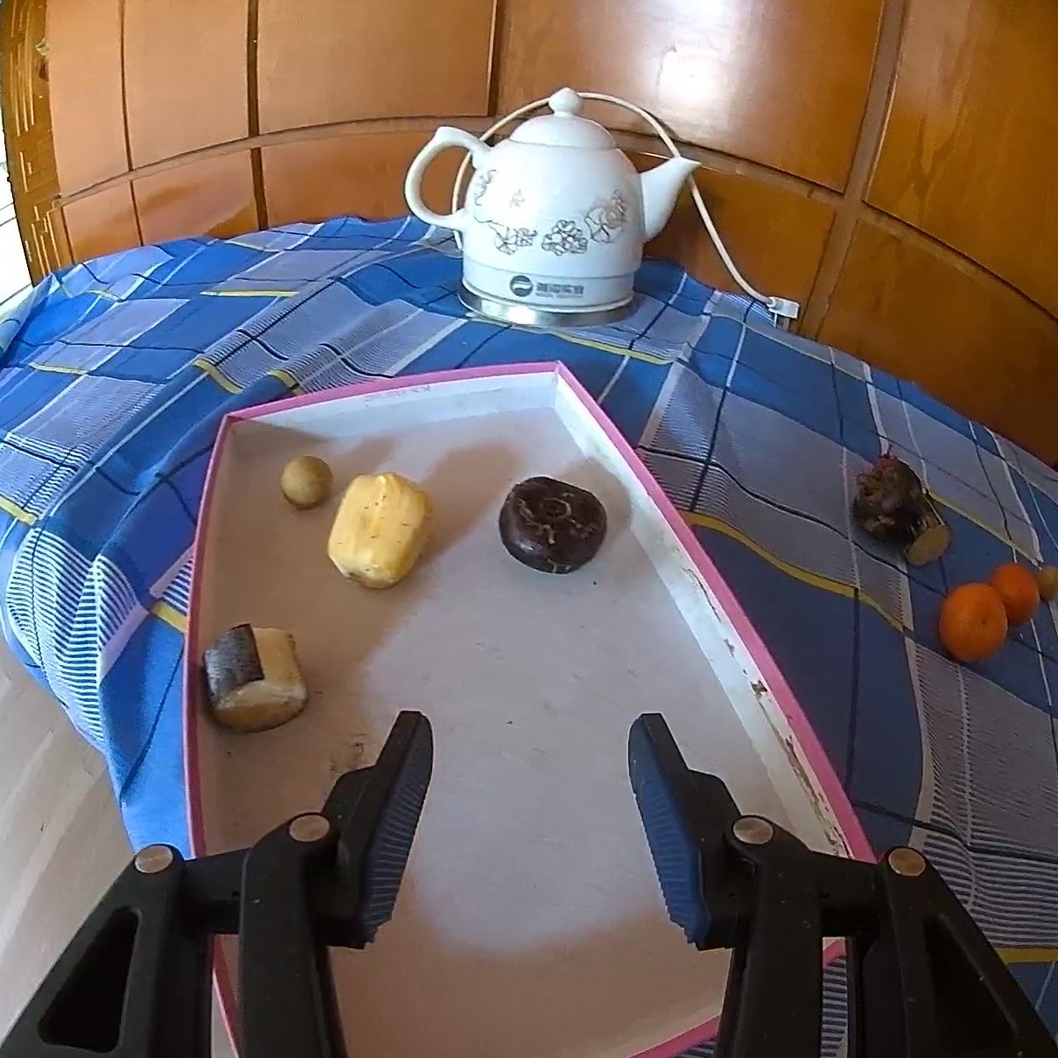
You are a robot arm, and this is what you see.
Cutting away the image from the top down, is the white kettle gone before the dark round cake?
Yes
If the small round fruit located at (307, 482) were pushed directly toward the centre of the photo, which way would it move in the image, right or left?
Right
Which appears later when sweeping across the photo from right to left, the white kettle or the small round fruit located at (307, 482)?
The small round fruit
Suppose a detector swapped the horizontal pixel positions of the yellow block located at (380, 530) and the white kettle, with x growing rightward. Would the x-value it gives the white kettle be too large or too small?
Too small
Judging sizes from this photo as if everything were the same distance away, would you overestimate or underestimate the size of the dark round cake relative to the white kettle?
Overestimate
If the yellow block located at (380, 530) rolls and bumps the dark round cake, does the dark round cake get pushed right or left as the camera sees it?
Right
